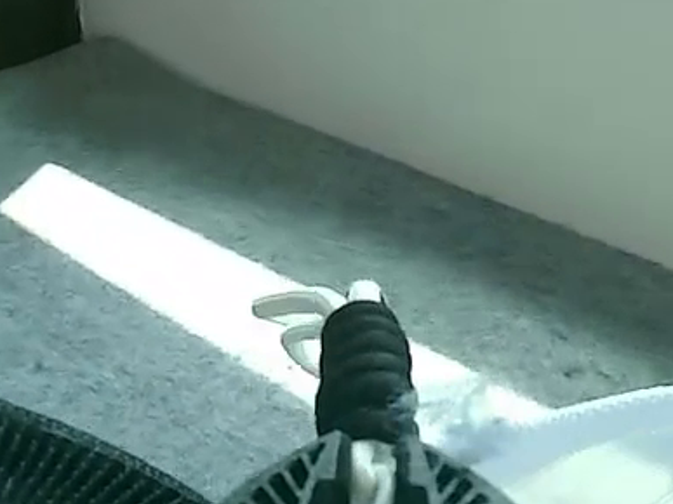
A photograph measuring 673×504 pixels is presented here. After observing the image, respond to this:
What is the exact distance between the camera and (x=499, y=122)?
1.833 feet

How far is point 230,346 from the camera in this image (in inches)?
17.05

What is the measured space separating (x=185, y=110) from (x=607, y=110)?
331 millimetres

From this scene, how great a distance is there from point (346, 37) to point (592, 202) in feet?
0.736

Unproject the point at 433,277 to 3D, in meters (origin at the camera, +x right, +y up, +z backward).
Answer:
(0.061, -0.016, -0.488)

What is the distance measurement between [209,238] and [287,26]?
8.67 inches

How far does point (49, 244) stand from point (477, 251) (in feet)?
0.876

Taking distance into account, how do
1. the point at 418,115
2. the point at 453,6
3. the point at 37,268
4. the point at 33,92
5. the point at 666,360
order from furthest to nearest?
the point at 33,92 > the point at 418,115 > the point at 453,6 > the point at 37,268 > the point at 666,360

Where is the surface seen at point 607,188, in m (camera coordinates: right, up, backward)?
(0.185, 0.044, -0.526)

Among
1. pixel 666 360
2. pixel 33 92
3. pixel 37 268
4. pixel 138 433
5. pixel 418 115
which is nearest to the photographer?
pixel 138 433

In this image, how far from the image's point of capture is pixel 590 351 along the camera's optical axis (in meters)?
0.436

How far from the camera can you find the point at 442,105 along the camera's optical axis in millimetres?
584

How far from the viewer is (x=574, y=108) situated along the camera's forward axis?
1.689 ft

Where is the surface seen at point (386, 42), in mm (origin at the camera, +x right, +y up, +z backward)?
(38, 154, -590)

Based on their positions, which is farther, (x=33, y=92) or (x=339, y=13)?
(x=33, y=92)

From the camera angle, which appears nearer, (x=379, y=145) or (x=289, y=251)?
(x=289, y=251)

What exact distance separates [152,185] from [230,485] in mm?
266

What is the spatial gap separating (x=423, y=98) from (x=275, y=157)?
0.389 ft

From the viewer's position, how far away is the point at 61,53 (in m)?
0.731

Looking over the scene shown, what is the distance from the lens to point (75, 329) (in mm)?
441

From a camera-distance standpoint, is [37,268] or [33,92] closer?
[37,268]

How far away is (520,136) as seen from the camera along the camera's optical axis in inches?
21.70

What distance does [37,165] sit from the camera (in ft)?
1.892
